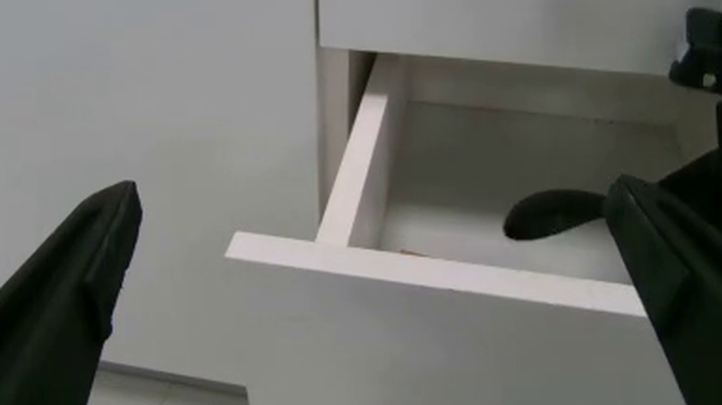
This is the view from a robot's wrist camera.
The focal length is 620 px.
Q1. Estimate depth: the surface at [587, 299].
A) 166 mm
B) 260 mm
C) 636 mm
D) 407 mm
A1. B

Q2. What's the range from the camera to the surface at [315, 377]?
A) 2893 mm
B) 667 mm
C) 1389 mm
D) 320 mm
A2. D

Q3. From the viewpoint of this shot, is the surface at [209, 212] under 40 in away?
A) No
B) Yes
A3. B

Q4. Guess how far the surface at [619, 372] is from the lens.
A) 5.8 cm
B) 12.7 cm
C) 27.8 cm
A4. C

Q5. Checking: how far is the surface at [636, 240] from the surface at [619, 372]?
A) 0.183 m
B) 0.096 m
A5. A

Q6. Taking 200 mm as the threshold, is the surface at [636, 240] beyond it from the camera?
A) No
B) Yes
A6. A

